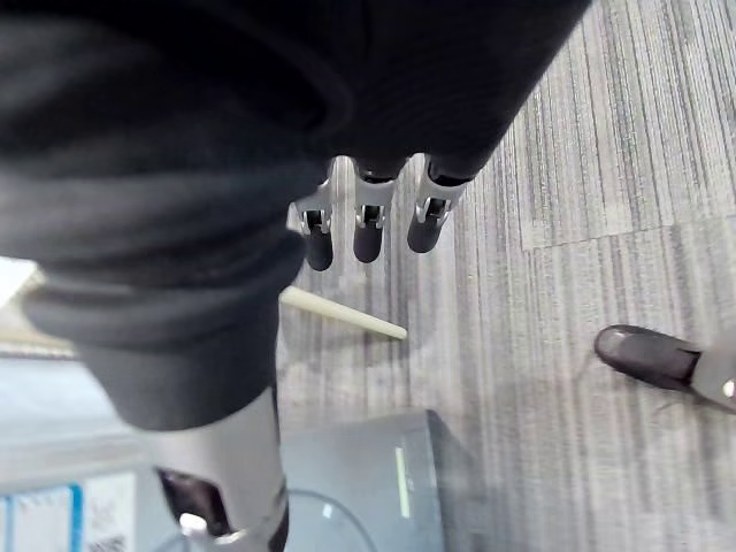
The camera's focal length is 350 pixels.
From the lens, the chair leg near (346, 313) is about 21.3in away.
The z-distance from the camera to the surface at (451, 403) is 24.5in.
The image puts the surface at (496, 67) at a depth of 2.4in.
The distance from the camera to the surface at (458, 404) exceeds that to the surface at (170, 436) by 21.7in.
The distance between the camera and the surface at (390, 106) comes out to 2.5in.
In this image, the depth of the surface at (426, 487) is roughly 21.6in.
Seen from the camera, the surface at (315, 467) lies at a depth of 14.4in.
